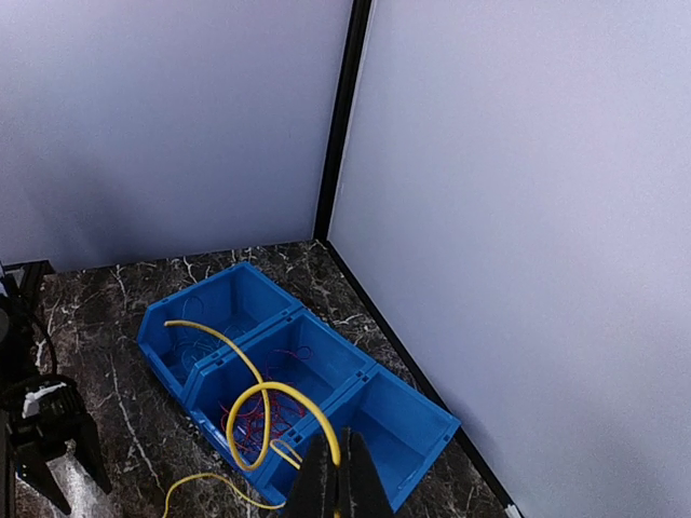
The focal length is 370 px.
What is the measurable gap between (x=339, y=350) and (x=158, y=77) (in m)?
0.61

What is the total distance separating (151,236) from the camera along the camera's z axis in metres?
0.81

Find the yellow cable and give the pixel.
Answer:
[255,395]

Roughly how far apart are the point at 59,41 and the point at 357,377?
0.79 metres

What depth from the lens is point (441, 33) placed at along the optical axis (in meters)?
0.51

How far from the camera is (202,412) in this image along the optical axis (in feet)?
1.60

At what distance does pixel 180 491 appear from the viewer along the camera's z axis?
412 mm

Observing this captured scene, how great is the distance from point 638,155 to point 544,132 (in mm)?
129

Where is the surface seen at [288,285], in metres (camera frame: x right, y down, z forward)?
(-0.102, 0.056, 0.804)

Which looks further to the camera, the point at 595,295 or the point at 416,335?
the point at 416,335

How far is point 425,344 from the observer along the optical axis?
0.67 meters

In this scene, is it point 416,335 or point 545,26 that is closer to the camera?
point 545,26

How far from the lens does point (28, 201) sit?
2.007 ft

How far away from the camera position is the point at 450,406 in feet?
2.02

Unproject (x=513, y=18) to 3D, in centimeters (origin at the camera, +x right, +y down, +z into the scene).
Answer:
(24.0, -32.5, 38.7)

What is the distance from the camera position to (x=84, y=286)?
0.67m

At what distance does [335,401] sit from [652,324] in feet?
1.31

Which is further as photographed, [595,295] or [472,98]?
[472,98]
